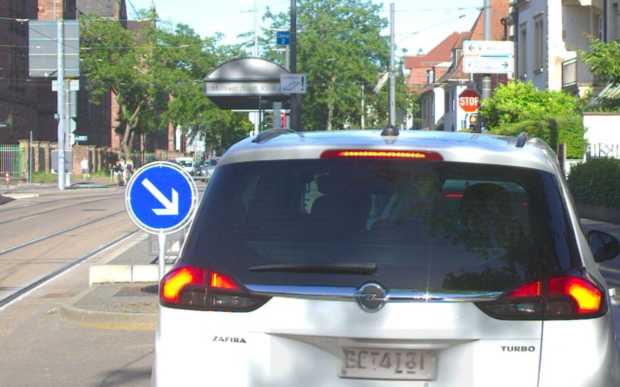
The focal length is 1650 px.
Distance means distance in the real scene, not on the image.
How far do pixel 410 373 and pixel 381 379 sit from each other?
128 mm

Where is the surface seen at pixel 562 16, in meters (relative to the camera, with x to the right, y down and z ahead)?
(10.29, -7.18, 66.84)

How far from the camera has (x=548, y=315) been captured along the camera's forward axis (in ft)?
19.2

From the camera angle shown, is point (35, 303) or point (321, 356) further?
point (35, 303)

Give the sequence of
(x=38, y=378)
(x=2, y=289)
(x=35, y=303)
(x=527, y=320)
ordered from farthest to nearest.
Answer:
(x=2, y=289)
(x=35, y=303)
(x=38, y=378)
(x=527, y=320)

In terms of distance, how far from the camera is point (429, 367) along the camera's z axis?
5829 millimetres

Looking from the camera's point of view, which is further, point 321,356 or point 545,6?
point 545,6

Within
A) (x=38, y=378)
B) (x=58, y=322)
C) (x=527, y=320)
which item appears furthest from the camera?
(x=58, y=322)

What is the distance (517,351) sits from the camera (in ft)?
18.9

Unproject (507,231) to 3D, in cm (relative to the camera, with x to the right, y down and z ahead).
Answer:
(70, 13, 587)

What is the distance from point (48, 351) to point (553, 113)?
45041mm

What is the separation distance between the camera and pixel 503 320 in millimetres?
5737

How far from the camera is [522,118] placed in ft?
185

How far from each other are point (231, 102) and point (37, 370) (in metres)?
23.8

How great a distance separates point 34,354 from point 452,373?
7.42m

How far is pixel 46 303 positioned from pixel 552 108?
4123 cm

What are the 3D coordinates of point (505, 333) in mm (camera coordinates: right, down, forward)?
(684, 486, 5756)

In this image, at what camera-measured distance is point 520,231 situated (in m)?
5.88

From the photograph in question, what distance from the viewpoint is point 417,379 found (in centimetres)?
583

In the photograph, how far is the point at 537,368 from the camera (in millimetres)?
5807

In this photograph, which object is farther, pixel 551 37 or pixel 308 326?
pixel 551 37

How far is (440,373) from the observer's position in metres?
5.86

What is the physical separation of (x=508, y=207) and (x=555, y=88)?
208 feet
